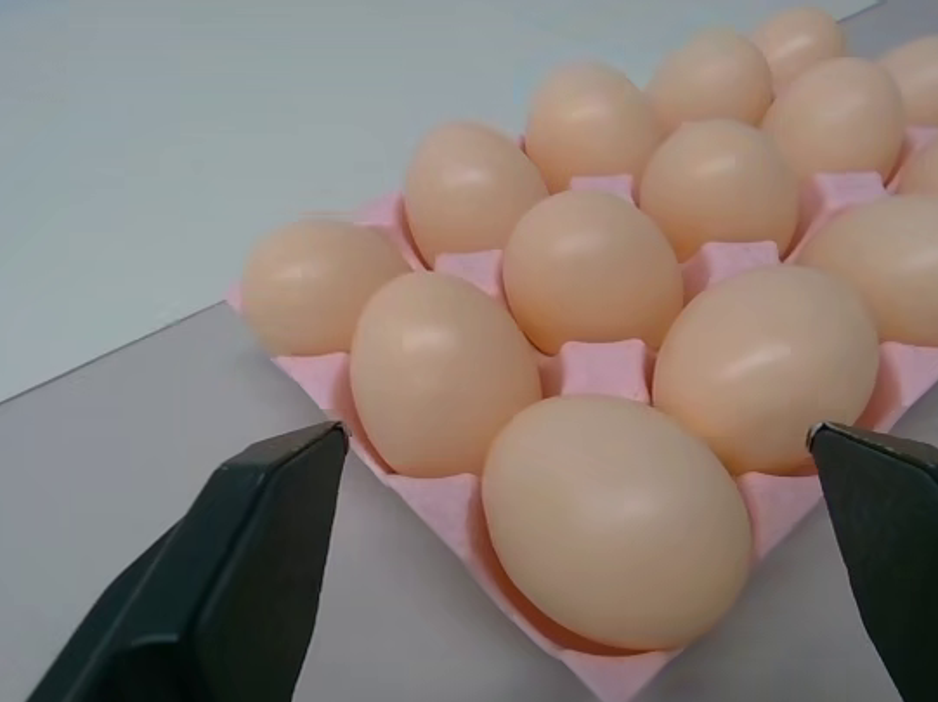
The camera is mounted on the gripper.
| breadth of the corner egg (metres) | 0.05 |
